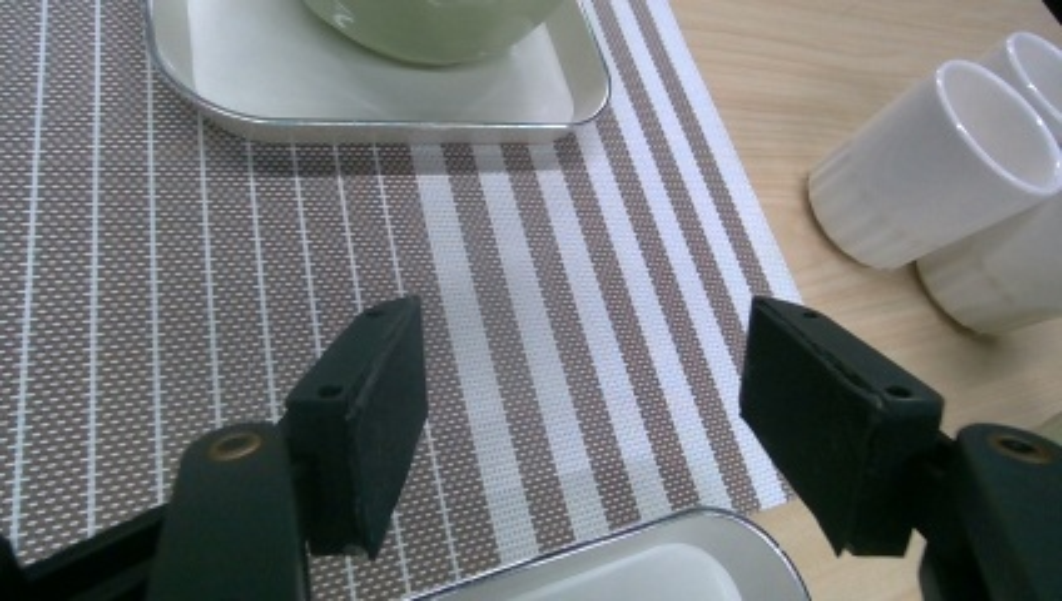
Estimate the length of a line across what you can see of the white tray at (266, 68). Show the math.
Real size ≈ 14.9 cm
Edges: (161, 71), (604, 71)
Size in pixels = 604 - 161 = 443 px
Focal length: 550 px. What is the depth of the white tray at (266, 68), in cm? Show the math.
Depth = focal length × real size / size in pixels = 550 × 14.9 / 443 = 18.5 cm
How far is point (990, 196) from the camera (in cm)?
19.4
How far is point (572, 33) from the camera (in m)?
0.225
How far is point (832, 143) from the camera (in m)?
0.282
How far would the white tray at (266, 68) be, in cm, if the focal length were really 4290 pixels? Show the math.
Depth = focal length × real size / size in pixels = 4290 × 14.9 / 443 = 144.3 cm
